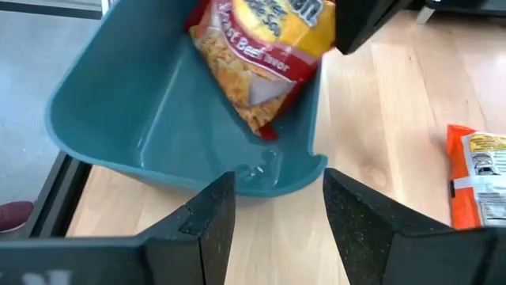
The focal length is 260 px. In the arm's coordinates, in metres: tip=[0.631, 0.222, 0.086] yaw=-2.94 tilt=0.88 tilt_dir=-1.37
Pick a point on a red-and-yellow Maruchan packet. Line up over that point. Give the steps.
Red-and-yellow Maruchan packet: at (475, 147)
Going straight down, the gripper lands at: (268, 227)
Offset right in the image ≈ 0.155 m
Offset up in the image ≈ 0.053 m
Image right, in the arm's axes = (cos(yaw), sin(yaw)) = (cos(-2.94), sin(-2.94)) = (-0.980, -0.200)
Image up, in the arm's axes = (-sin(yaw), cos(yaw)) = (0.200, -0.980)
Move = offset right × image right + offset up × image up = 0.155 × (-0.980, -0.200) + 0.053 × (0.200, -0.980) = (-0.141, -0.083) m
Goal = tip + move = (0.631, 0.222) + (-0.141, -0.083) = (0.490, 0.139) m
Length of the move = √((-0.141)² + (-0.083)²) = 0.164 m
Already lined up (within 0.02 m)? 0.164 ≥ 0.02, so no
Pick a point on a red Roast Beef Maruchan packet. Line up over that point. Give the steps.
Red Roast Beef Maruchan packet: at (264, 39)
Going straight down, the gripper lands at: (268, 227)
Offset right in the image ≈ -0.004 m
Offset up in the image ≈ 0.103 m
Image right, in the arm's axes = (cos(yaw), sin(yaw)) = (cos(-2.94), sin(-2.94)) = (-0.980, -0.200)
Image up, in the arm's axes = (-sin(yaw), cos(yaw)) = (0.200, -0.980)
Move = offset right × image right + offset up × image up = -0.004 × (-0.980, -0.200) + 0.103 × (0.200, -0.980) = (0.025, -0.100) m
Goal = tip + move = (0.631, 0.222) + (0.025, -0.100) = (0.656, 0.122) m
Length of the move = √(0.025² + (-0.100)²) = 0.103 m
Already lined up (within 0.02 m)? 0.103 ≥ 0.02, so no
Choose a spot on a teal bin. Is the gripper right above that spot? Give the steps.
Teal bin: at (143, 119)
Going straight down, the gripper lands at: (268, 227)
Offset right in the image ≈ -0.097 m
Offset up in the image ≈ 0.076 m
Image right, in the arm's axes = (cos(yaw), sin(yaw)) = (cos(-2.94), sin(-2.94)) = (-0.980, -0.200)
Image up, in the arm's axes = (-sin(yaw), cos(yaw)) = (0.200, -0.980)
Move = offset right × image right + offset up × image up = -0.097 × (-0.980, -0.200) + 0.076 × (0.200, -0.980) = (0.110, -0.055) m
Goal = tip + move = (0.631, 0.222) + (0.110, -0.055) = (0.741, 0.167) m
Length of the move = √(0.110² + (-0.055)²) = 0.123 m
Lined up (within 0.02 m)? 0.123 ≥ 0.02, so no
